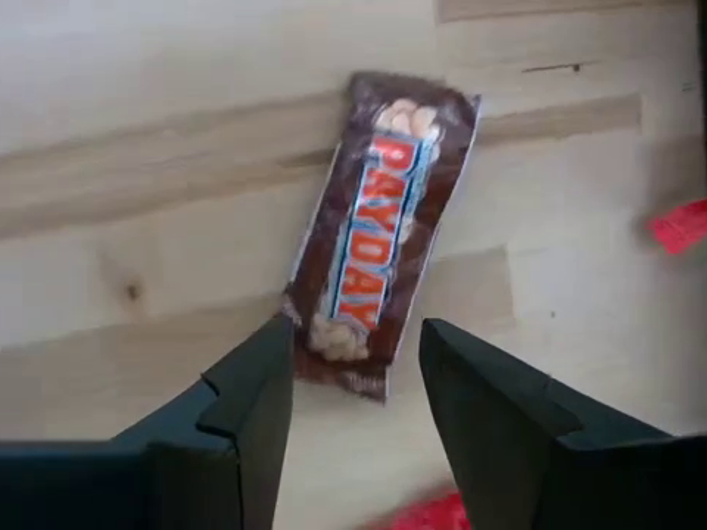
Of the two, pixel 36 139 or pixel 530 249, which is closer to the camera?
pixel 36 139

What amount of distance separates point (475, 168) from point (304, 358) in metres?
0.083

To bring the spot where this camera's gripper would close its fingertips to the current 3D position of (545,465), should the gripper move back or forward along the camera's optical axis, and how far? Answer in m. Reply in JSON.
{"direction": "back", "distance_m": 0.049}

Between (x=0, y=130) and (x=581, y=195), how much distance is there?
0.185 m

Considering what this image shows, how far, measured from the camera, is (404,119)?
0.448 ft

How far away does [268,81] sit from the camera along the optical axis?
5.67 inches

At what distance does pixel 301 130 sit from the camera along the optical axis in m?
0.148

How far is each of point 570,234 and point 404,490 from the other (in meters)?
0.108

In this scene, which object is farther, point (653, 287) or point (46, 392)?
point (653, 287)

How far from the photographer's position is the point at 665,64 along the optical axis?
17.0cm

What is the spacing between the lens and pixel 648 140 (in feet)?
0.566

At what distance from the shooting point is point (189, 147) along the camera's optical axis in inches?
5.59

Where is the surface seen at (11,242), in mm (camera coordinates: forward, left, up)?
(135, 102, 7)

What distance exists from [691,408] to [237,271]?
182mm

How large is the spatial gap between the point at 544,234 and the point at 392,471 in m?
0.099

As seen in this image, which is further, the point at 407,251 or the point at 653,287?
the point at 653,287

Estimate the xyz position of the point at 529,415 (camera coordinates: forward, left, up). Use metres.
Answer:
(0.065, -0.023, -0.020)

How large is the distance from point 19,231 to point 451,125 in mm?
130

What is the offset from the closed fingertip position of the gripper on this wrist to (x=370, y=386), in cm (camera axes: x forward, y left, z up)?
(3.7, -0.1, -1.9)

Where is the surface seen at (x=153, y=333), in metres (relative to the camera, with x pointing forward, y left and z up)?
(0.147, 0.063, -0.022)

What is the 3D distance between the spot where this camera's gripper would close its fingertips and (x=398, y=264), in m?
0.035

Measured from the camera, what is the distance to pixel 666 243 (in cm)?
18.0

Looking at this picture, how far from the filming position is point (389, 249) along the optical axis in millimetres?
137

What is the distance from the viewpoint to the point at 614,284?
7.01 inches

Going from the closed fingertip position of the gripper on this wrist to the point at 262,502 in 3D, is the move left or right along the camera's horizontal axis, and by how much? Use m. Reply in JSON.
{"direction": "left", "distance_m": 0.018}
